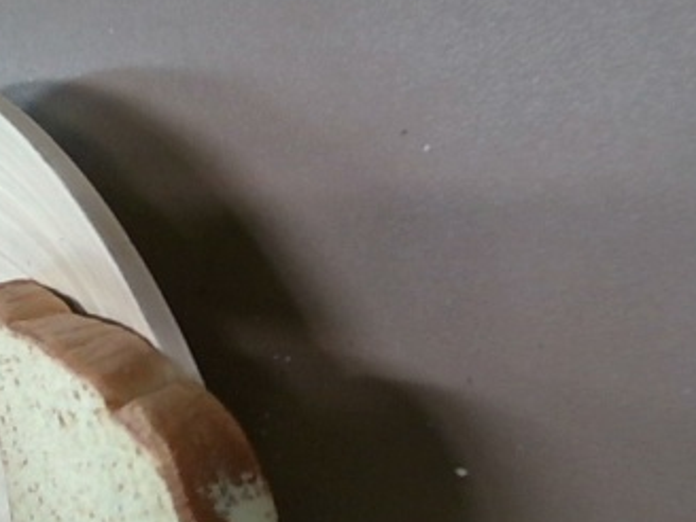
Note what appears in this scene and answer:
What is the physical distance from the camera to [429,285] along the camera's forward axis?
0.588 feet

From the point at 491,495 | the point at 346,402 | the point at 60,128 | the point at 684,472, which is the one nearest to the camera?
the point at 684,472

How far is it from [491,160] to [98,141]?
0.126 meters

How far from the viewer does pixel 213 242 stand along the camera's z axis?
0.217 metres

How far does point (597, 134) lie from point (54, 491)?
0.462 ft

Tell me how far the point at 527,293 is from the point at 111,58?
13.9 centimetres

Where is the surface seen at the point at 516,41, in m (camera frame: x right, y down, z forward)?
(0.032, -0.042, 0.163)

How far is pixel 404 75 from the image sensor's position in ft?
0.585

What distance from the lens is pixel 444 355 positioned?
0.586 feet

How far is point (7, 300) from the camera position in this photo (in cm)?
20.5

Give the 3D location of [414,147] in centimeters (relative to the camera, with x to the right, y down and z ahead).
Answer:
(1.4, -2.4, 17.8)

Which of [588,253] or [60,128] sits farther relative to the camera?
[60,128]

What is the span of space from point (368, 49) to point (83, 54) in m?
0.101

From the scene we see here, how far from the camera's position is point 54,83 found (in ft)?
0.825

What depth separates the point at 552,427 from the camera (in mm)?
165

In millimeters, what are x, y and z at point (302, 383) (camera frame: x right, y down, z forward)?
(-12, 31, 204)

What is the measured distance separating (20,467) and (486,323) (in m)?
0.121

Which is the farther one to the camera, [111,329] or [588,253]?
[111,329]

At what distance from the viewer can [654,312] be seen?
0.152 m

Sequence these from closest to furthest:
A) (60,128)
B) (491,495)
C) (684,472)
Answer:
(684,472)
(491,495)
(60,128)

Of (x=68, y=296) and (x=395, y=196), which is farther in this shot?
(x=68, y=296)

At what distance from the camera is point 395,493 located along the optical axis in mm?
190

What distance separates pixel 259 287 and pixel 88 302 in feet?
0.140
